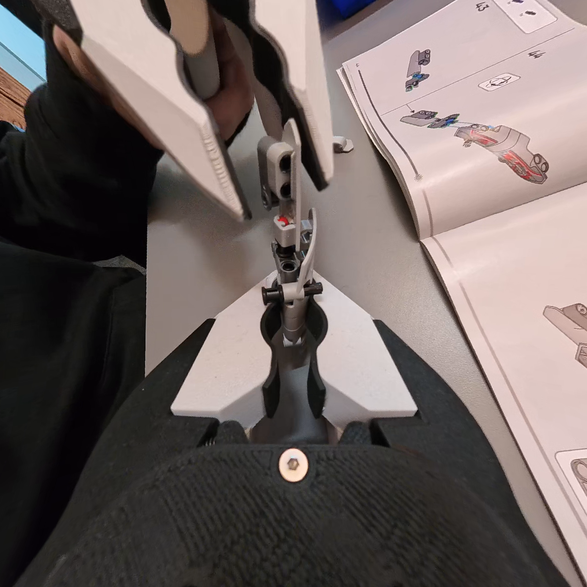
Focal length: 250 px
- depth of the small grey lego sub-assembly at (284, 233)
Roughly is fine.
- It's about 9 centimeters away.
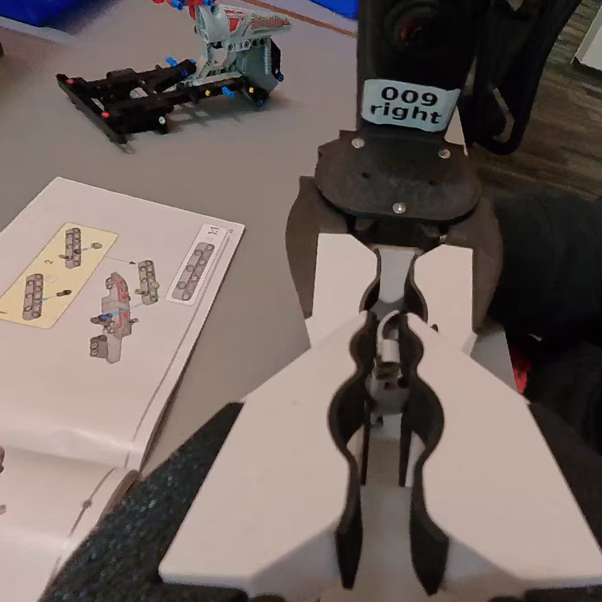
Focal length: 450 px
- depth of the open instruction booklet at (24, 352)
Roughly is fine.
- It's about 26 centimeters away.
